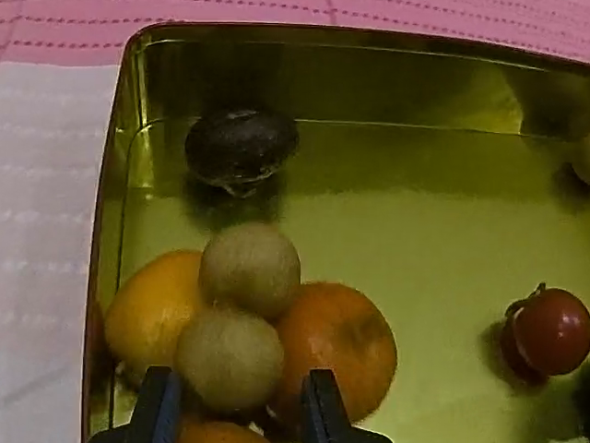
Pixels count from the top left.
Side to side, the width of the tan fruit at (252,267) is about 2.5 cm.
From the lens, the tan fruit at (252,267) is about 13.5 cm away.
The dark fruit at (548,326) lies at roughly 16.0 cm from the camera.
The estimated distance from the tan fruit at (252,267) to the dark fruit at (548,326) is 10.2 cm.
